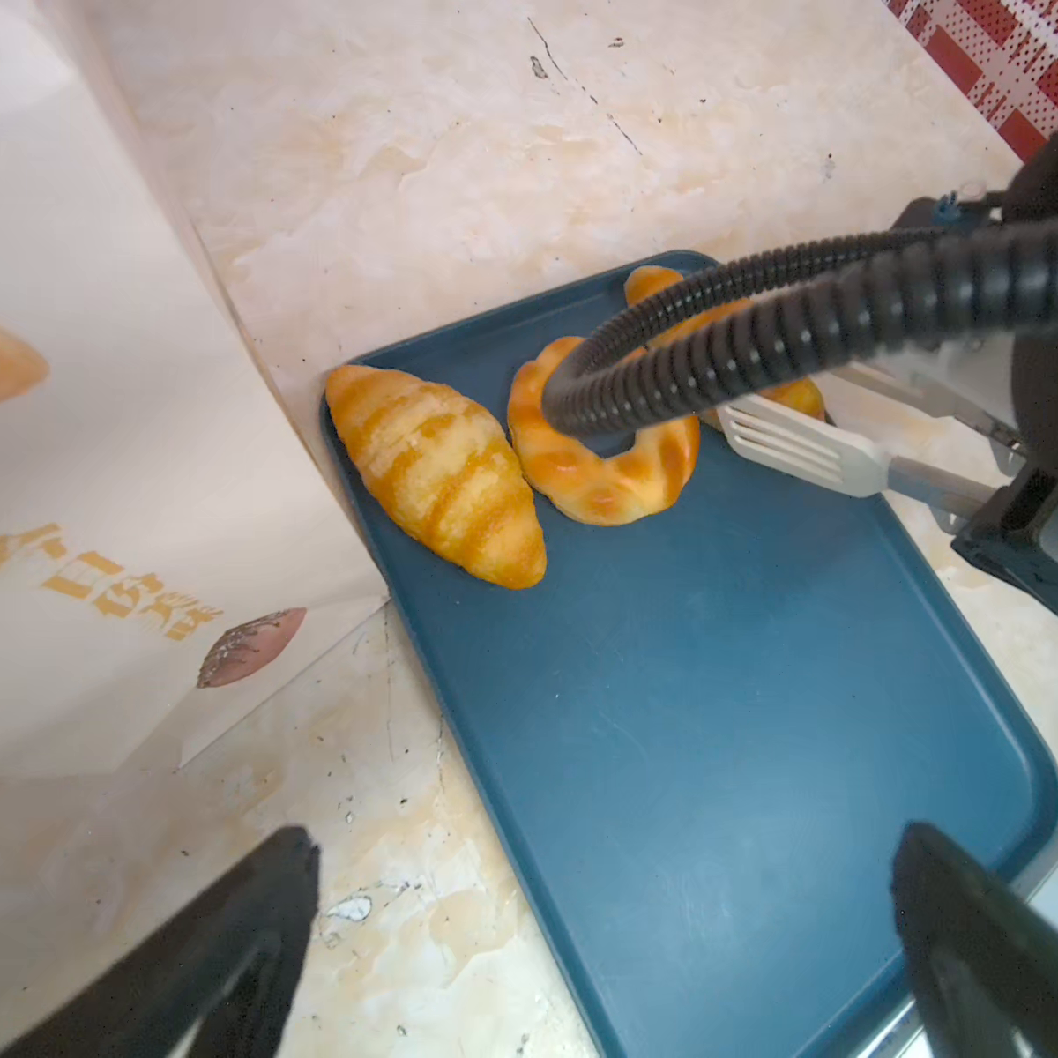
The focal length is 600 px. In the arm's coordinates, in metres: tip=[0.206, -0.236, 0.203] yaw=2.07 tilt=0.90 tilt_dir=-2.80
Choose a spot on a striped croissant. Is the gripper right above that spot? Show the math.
Striped croissant: at (429, 450)
Where the gripper would land: (518, 826)
Offset right in the image ≈ -0.050 m
Offset up in the image ≈ 0.144 m
Image right, in the arm's axes = (cos(yaw), sin(yaw)) = (cos(2.07), sin(2.07)) = (-0.479, 0.878)
Image up, in the arm's axes = (-sin(yaw), cos(yaw)) = (-0.878, -0.479)
Move = offset right * image right + offset up * image up = -0.050 * (-0.479, 0.878) + 0.144 * (-0.878, -0.479) = (-0.102, -0.113) m
Target = tip + move = (0.206, -0.236) + (-0.102, -0.113) = (0.104, -0.349) m
Length of the move = sqrt((-0.102)^2 + (-0.113)^2) = 0.152 m
Lined up (within 0.02 m)? 0.152 >= 0.02, so no
